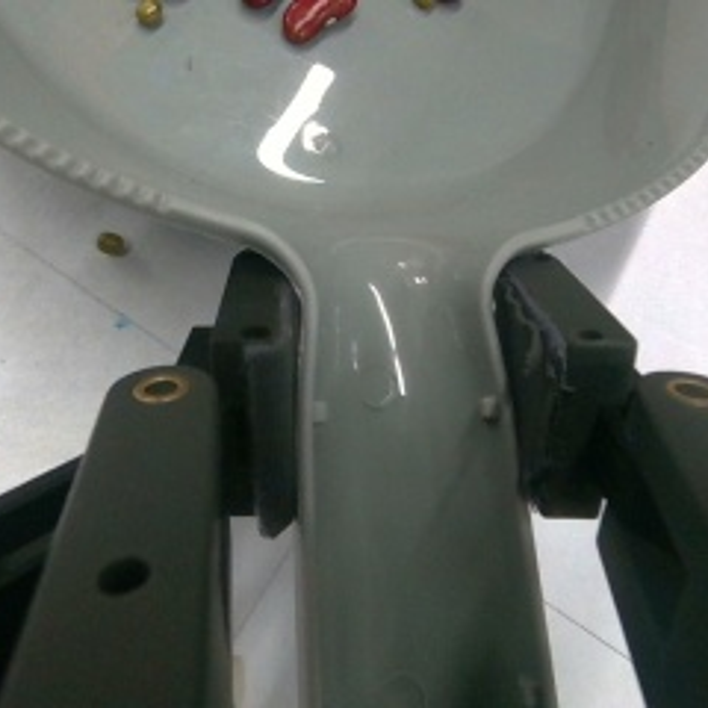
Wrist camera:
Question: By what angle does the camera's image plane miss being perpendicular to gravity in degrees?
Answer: 18 degrees

